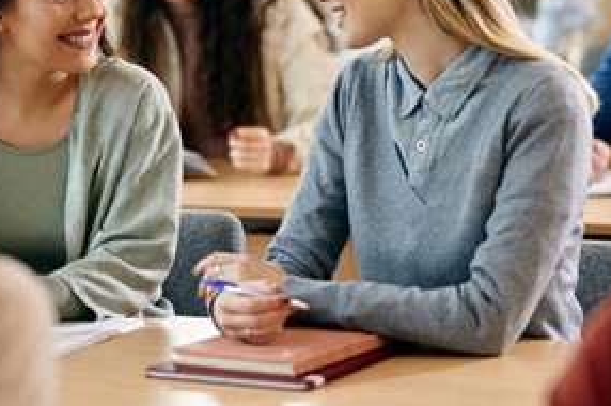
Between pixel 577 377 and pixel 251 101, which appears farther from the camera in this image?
pixel 251 101

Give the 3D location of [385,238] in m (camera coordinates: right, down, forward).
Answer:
(0.12, 0.05, 3.00)

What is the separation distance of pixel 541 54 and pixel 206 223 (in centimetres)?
69

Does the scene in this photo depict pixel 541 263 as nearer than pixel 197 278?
Yes

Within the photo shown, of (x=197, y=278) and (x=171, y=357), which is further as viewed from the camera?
(x=197, y=278)

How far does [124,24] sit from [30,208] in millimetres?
1663

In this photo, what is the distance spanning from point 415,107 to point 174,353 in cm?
55

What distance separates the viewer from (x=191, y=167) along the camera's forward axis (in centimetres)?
438

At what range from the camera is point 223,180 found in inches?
172

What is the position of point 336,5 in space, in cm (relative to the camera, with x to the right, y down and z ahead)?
(5, -29, 303)

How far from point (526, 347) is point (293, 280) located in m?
0.33

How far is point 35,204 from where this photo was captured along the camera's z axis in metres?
3.20

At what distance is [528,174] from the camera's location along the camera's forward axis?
2.82 meters

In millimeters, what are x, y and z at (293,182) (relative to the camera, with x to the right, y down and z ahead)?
(-25, -42, 4327)

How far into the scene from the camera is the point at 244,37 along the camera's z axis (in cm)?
474

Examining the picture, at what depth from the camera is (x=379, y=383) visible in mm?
2618

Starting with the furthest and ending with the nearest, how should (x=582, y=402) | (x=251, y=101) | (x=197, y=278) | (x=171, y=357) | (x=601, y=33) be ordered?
(x=601, y=33)
(x=251, y=101)
(x=197, y=278)
(x=171, y=357)
(x=582, y=402)

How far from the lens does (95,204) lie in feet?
10.5

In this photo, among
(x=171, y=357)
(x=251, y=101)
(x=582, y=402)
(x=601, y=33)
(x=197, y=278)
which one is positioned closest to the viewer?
(x=582, y=402)

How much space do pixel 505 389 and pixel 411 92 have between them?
1.91ft

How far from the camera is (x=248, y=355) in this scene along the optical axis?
263cm

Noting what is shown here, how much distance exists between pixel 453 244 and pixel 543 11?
3084 mm

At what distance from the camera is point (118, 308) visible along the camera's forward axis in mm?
3060
